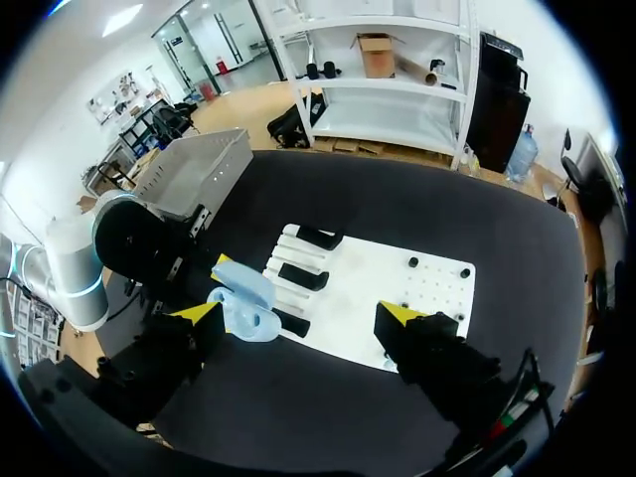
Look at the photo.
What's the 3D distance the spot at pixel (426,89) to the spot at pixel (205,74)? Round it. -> They're about 401 centimetres apart.
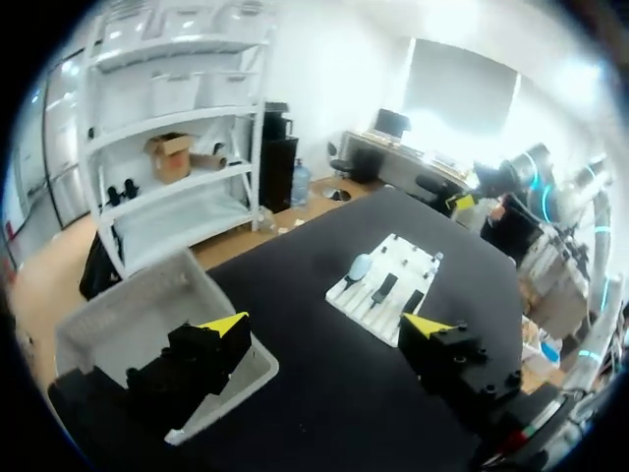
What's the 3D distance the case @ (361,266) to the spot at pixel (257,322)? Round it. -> They're about 20 centimetres apart.
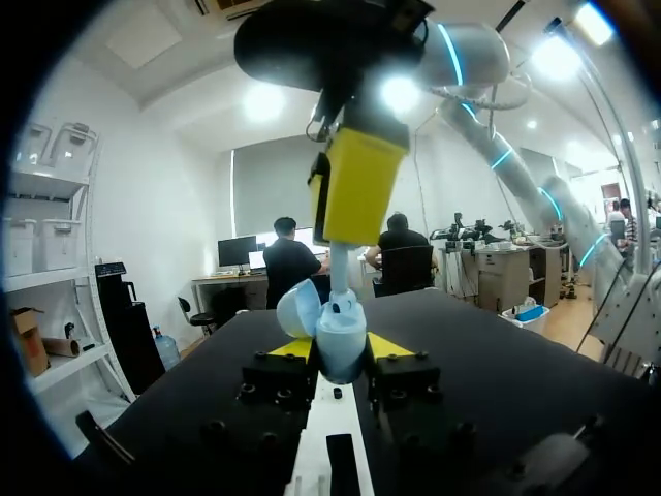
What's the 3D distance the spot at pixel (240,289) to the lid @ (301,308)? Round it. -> They're about 270 centimetres apart.
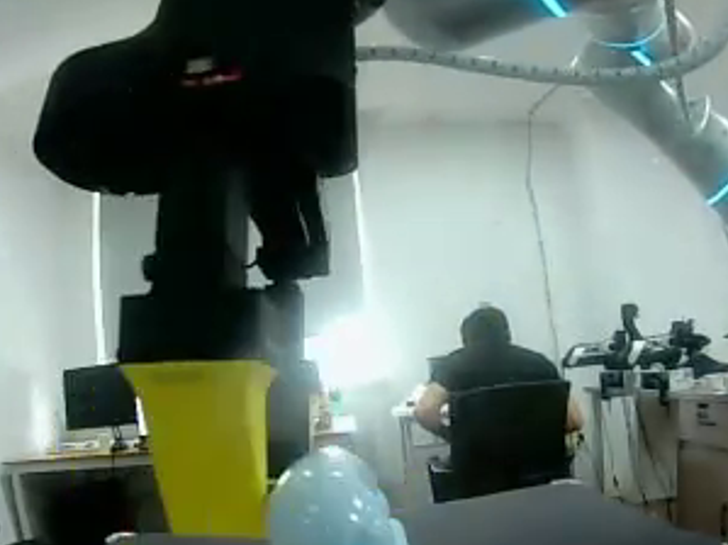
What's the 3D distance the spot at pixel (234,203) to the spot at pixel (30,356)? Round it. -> They're about 277 centimetres apart.
